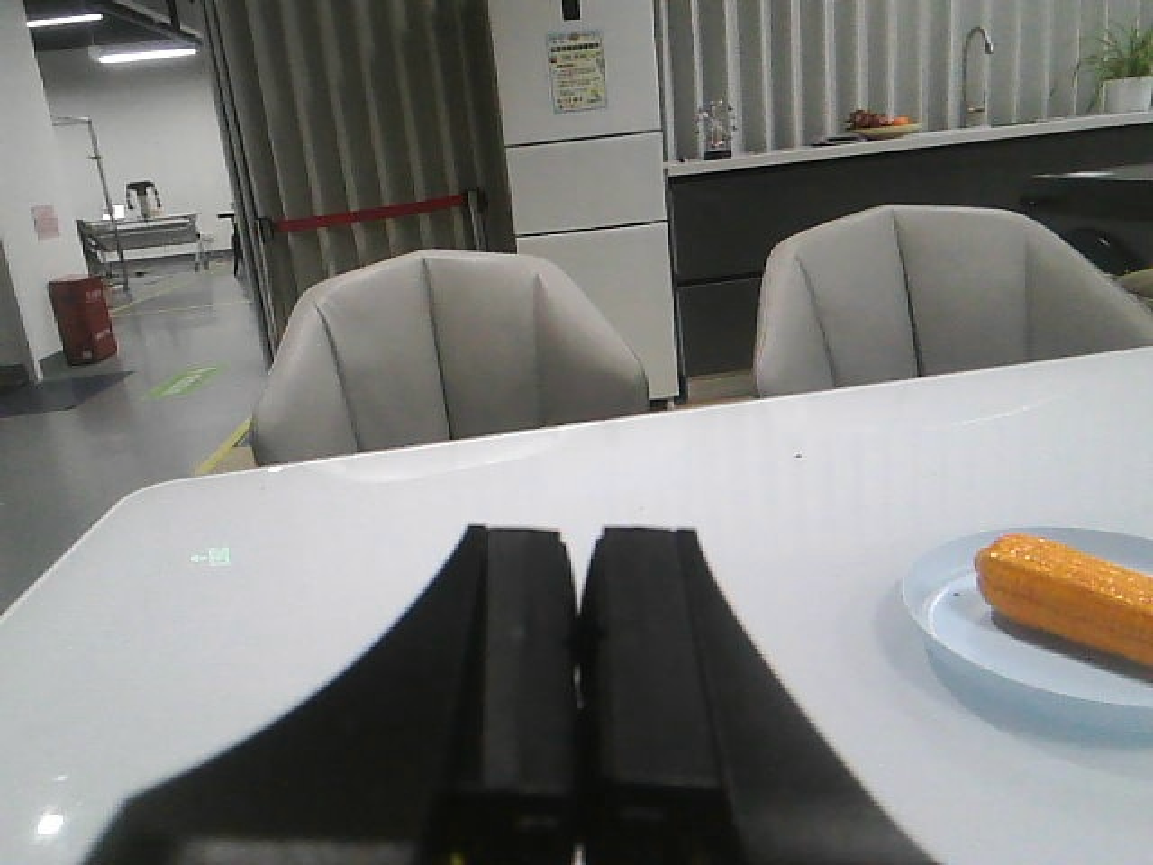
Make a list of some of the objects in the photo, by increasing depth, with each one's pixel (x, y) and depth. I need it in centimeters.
orange corn cob: [1056, 588], 45.3 cm
white plate: [943, 595], 52.5 cm
beige armchair: [885, 292], 113.3 cm
beige armchair: [422, 346], 116.6 cm

